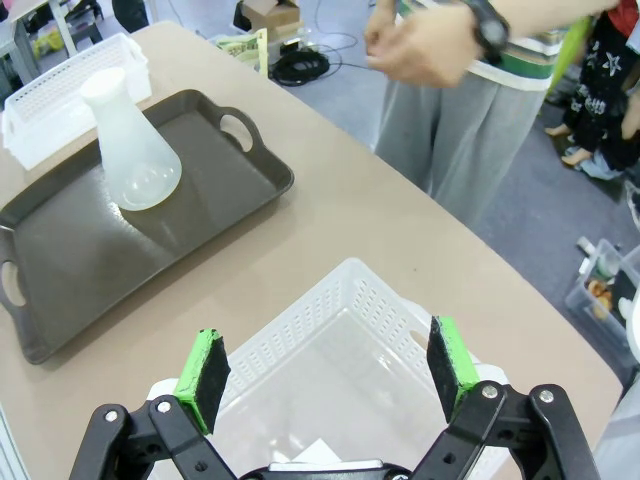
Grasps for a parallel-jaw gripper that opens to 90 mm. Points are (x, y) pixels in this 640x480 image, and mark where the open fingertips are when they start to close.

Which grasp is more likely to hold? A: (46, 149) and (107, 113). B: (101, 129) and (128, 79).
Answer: B

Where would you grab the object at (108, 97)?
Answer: [[83, 123], [142, 91]]

